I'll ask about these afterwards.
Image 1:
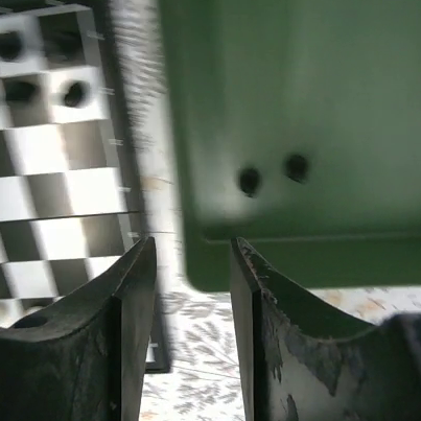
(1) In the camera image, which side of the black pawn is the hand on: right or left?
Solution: left
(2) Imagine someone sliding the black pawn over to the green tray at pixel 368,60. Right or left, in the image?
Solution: right
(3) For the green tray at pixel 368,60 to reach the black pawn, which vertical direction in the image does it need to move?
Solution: down
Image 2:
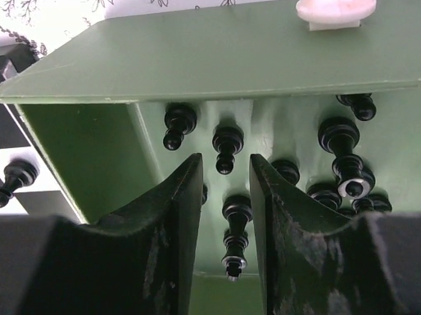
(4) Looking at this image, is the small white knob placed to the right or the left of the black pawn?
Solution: right
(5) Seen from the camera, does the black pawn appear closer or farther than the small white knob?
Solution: farther
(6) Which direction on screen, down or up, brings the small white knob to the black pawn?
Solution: down
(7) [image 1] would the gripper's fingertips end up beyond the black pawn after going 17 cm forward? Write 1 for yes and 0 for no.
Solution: 1
